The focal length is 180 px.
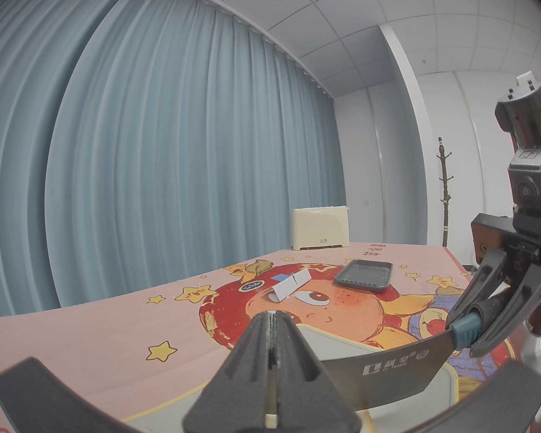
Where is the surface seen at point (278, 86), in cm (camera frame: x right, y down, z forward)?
(8.6, -131.9, 153.5)

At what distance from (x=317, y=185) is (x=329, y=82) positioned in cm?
186.8

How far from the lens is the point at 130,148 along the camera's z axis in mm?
670

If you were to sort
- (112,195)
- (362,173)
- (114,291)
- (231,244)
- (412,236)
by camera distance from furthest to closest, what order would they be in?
(362,173)
(412,236)
(231,244)
(112,195)
(114,291)

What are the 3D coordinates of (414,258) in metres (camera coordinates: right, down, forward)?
(0.417, 0.116, 0.410)

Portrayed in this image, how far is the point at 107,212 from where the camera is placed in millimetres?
598

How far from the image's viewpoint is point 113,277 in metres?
0.581

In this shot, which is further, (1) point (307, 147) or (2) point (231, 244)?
(1) point (307, 147)

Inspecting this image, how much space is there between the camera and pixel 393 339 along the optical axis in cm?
14.8

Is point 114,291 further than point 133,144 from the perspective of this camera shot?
No

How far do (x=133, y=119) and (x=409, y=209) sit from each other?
121.47 inches

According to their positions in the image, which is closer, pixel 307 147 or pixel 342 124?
pixel 307 147

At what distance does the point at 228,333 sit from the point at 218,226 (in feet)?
2.905

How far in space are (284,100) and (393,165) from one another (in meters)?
1.857

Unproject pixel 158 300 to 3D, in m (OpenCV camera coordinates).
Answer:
(-0.213, 0.159, 0.274)

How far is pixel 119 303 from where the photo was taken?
242 millimetres

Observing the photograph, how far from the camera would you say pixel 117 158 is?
64.8 cm

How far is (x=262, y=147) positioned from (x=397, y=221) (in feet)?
7.357

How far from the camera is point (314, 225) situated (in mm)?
649

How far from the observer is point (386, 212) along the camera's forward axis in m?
2.376

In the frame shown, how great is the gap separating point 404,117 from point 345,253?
2.799 m

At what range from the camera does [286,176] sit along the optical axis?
1.540 meters

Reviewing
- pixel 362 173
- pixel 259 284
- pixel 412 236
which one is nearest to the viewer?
pixel 259 284
